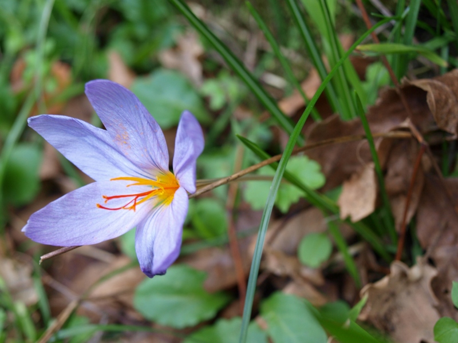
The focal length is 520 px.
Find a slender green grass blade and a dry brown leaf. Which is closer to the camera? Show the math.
Slender green grass blade: at (379, 173), depth ≈ 17.7 cm
Dry brown leaf: at (378, 123), depth ≈ 19.7 cm
Compare the depths: 17.7 < 19.7
Closer to the camera: slender green grass blade
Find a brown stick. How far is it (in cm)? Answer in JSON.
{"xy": [260, 165], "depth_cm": 15.4}
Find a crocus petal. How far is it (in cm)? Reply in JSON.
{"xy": [85, 216], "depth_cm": 15.8}
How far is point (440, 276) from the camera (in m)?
0.185
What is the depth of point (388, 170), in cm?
19.7
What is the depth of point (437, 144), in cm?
19.7
